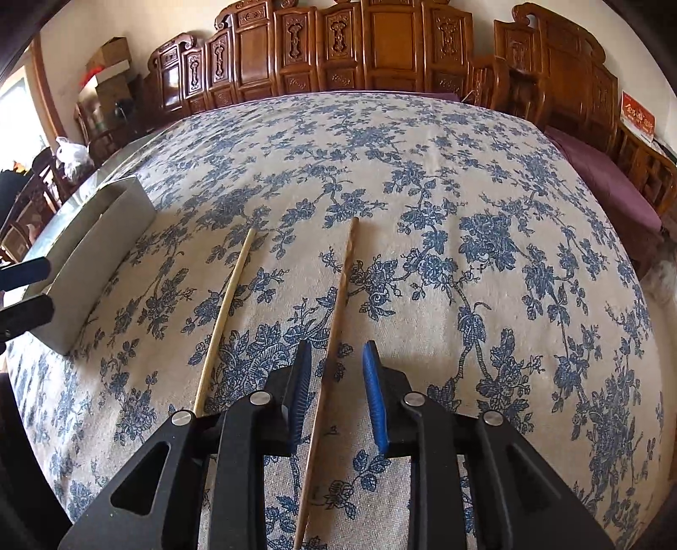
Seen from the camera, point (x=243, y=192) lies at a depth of 24 cm.
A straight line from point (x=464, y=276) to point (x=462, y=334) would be 4 cm long.
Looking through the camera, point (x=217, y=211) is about 22 cm away.
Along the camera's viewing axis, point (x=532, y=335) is 12 cm out.
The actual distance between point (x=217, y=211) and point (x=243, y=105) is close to 53 cm.
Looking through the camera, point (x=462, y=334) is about 13 cm away.
